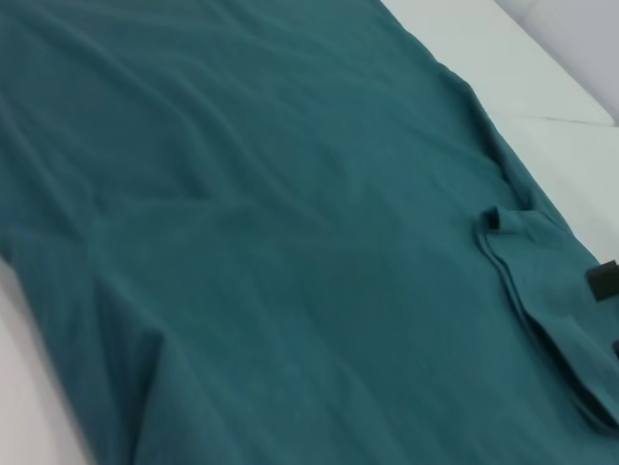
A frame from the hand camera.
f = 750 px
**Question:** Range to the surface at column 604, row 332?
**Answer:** That's 48.9 cm.

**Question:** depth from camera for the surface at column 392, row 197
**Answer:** Around 48.0 cm.

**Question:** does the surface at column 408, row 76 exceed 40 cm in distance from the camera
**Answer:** Yes

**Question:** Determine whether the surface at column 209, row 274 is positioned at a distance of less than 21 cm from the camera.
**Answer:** No

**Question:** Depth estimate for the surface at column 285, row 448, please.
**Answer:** About 29.0 cm.

